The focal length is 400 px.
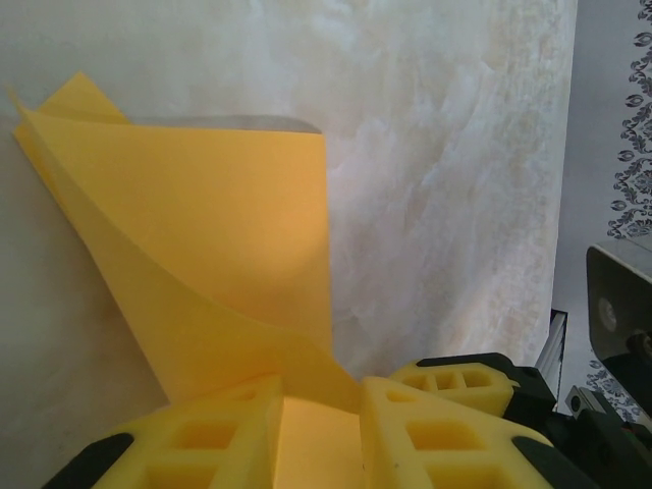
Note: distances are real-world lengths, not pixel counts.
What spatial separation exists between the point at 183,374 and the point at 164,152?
0.047 m

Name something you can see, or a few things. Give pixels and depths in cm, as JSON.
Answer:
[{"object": "folded paper sheet", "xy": [224, 234], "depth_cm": 9.6}]

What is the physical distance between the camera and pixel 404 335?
0.615 ft

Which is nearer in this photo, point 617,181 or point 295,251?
point 295,251

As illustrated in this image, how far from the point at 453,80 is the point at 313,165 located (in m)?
0.109

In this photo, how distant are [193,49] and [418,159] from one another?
0.110 meters

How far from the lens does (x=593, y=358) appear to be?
576mm

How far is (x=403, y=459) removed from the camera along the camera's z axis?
5.8 centimetres

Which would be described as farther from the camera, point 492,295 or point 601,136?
point 601,136

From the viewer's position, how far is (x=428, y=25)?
0.162 metres

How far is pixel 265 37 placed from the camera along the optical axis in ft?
0.333

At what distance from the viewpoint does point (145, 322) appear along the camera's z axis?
0.082m

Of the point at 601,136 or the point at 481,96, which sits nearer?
the point at 481,96

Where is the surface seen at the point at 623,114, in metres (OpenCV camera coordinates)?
(0.341, -0.149, 0.444)

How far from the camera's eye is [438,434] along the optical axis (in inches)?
2.81

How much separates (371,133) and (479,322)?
0.592 ft

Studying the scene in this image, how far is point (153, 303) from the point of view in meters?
0.082

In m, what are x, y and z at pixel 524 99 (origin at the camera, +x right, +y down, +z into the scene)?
(0.141, -0.102, 0.274)
